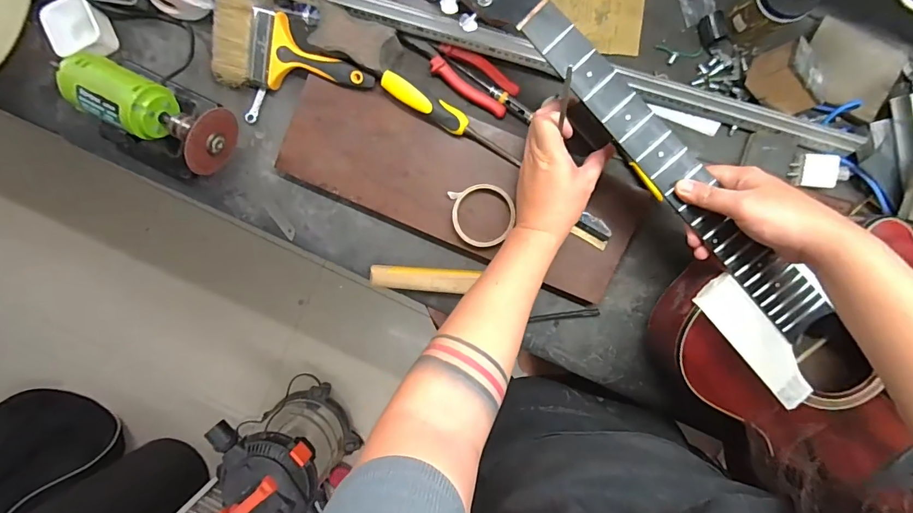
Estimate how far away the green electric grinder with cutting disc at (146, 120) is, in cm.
57.4
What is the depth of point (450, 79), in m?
0.58
